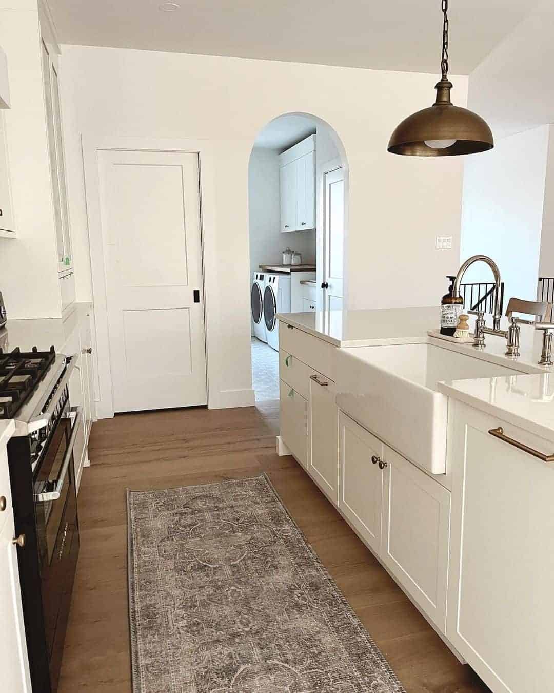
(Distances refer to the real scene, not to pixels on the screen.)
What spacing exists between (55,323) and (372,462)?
186 cm

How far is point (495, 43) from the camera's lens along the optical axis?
4129 millimetres

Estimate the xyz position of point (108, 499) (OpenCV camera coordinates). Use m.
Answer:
(-0.85, 0.77, 2.87)

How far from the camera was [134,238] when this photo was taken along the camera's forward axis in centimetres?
424

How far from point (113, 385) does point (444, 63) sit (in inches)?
127

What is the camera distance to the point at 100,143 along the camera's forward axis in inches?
158

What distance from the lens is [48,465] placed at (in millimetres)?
1580

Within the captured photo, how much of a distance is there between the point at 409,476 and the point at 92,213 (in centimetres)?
319

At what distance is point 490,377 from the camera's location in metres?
2.02

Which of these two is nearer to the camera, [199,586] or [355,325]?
[199,586]

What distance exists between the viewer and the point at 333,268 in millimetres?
5477

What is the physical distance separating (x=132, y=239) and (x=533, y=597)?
367 centimetres

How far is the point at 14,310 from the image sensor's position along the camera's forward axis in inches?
124

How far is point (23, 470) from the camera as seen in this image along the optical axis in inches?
51.4

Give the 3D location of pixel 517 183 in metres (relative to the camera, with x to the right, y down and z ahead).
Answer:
(3.35, -2.26, 7.92)

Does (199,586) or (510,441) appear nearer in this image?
(510,441)

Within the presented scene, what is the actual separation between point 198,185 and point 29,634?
11.4ft

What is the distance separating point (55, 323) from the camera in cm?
301

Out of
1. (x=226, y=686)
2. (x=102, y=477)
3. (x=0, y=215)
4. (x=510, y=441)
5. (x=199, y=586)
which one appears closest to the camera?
(x=510, y=441)

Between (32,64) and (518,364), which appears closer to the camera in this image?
(518,364)

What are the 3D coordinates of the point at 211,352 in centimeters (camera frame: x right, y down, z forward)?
(-51, 5, 445)

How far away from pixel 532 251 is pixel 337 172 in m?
3.81

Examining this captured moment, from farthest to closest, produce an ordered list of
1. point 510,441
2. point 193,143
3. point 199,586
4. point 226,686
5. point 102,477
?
point 193,143 > point 102,477 > point 199,586 > point 226,686 > point 510,441
